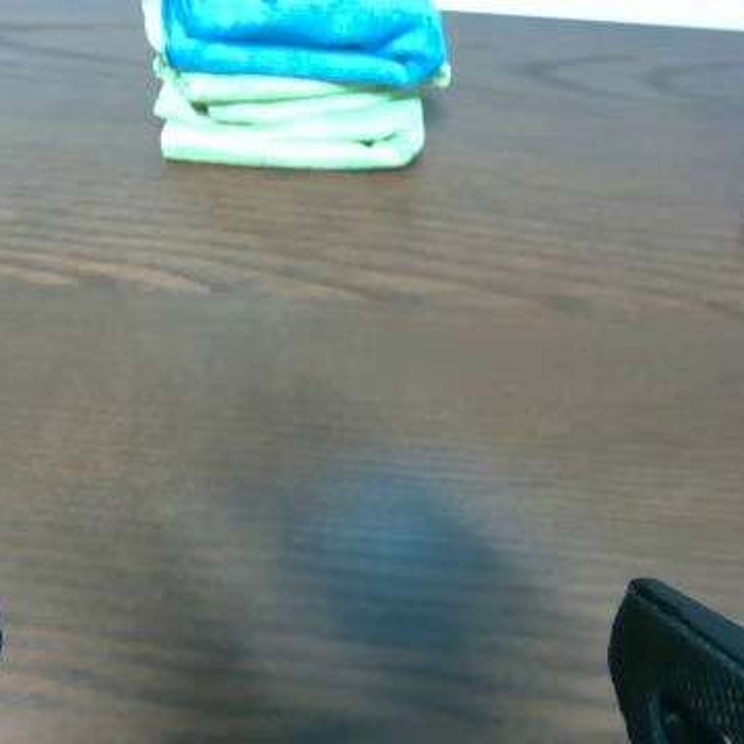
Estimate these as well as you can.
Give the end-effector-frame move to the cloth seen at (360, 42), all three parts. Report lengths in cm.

Should be 3.2 centimeters to the right, 7.4 centimeters up and 32.3 centimeters forward.

